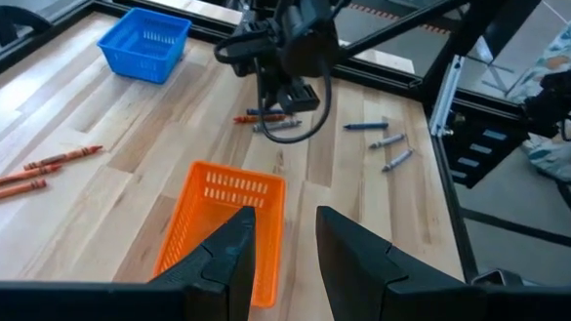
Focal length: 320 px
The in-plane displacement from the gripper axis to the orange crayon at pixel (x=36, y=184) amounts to 0.28 m to the left and 0.09 m down.
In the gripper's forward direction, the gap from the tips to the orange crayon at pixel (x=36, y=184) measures 0.25 m.
